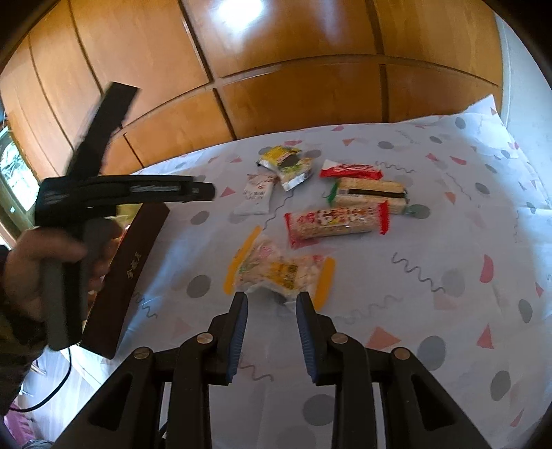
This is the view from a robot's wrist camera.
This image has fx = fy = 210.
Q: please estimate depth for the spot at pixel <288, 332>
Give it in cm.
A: Estimated at 17.0 centimeters.
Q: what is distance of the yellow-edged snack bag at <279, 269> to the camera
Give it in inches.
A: It's 7.0 inches away.
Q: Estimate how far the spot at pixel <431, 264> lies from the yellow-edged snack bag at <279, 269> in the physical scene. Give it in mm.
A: The distance is about 155 millimeters.
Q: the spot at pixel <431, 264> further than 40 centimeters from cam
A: no
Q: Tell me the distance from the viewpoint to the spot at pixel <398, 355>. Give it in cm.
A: 6.1 centimeters.
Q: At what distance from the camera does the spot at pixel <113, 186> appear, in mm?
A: Around 104 millimeters.
